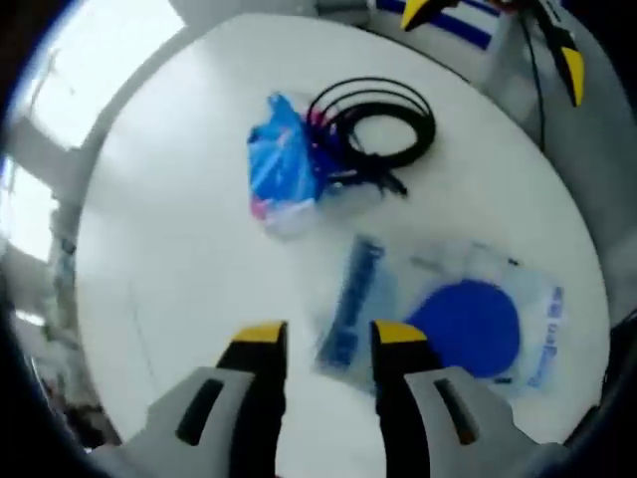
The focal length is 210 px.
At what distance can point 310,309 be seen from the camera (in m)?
0.157

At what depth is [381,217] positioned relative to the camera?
16.6cm

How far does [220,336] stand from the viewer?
0.544 ft

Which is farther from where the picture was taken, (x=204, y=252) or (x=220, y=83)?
(x=220, y=83)

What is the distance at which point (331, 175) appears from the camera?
0.167 meters

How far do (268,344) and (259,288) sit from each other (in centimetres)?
9.3

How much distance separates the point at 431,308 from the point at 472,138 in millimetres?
174

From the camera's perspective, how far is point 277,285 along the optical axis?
0.169 meters

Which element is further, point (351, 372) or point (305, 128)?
point (305, 128)

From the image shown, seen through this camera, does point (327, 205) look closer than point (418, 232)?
No

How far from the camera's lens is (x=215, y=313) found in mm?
173

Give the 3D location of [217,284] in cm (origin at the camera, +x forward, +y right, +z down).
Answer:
(18.1, -10.5, 4.9)

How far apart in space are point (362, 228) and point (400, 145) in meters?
0.091

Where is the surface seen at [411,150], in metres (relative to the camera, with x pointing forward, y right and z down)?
(0.155, 0.070, -0.068)

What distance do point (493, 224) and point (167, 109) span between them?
0.681 metres

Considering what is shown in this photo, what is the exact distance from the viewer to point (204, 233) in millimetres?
202

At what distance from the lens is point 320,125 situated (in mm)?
193
